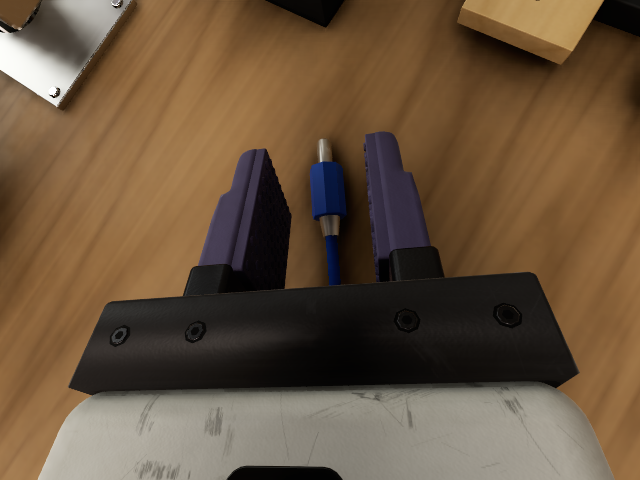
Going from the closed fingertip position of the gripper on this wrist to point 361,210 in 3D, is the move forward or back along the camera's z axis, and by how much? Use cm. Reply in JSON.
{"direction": "forward", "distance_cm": 5.0}

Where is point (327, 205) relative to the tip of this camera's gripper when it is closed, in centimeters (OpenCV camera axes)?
(0.2, 0.6, 3.4)

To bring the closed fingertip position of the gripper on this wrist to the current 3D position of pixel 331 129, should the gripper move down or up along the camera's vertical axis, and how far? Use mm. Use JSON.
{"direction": "up", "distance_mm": 40}

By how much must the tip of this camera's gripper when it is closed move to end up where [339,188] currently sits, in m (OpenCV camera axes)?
(0.009, -0.003, 0.038)

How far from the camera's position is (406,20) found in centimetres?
19.3

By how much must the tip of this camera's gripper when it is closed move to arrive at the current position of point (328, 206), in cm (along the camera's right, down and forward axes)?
(0.3, 0.7, 3.4)

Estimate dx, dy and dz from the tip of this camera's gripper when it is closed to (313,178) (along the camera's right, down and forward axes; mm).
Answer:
(-5, -8, 41)

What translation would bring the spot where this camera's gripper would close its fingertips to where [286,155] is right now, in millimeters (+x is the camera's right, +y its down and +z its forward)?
(-21, -26, 62)

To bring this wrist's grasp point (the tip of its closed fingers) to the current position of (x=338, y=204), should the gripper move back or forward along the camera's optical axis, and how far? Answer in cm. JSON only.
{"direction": "forward", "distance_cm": 3.5}

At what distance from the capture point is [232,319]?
69 millimetres

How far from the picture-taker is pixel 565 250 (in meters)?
0.160

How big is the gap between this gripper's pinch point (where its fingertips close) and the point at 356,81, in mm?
95

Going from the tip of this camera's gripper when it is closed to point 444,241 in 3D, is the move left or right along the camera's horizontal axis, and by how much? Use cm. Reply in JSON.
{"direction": "right", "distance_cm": 6.3}

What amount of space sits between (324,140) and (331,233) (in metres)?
0.052

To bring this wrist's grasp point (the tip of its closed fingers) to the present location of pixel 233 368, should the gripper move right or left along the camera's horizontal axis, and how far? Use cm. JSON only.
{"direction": "left", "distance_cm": 1.8}

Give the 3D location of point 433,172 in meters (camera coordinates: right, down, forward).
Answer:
(0.061, -0.036, 0.176)

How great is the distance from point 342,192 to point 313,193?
1.5 cm

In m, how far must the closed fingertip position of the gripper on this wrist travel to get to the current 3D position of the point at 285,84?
0.102

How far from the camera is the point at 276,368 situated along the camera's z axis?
2.39 inches
